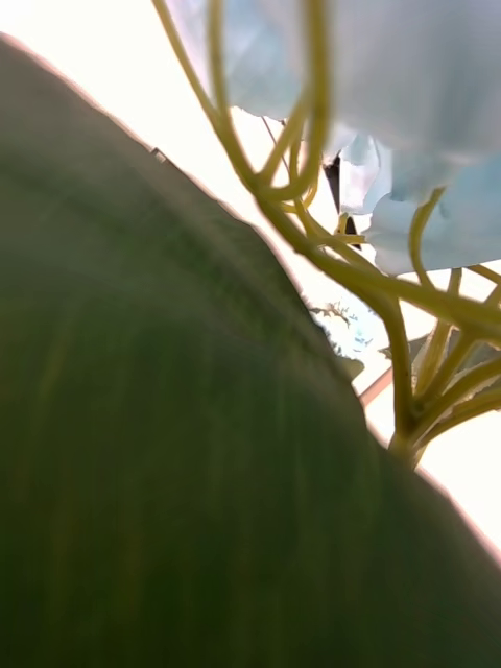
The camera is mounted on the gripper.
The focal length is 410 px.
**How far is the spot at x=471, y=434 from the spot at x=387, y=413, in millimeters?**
About 148 mm

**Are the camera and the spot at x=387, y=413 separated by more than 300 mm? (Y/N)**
Y

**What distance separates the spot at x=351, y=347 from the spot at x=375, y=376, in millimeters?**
About 101 mm

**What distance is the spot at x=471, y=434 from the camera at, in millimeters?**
About 500 mm

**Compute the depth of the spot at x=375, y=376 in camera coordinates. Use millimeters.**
About 671 mm

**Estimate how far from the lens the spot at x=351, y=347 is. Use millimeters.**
About 760 mm

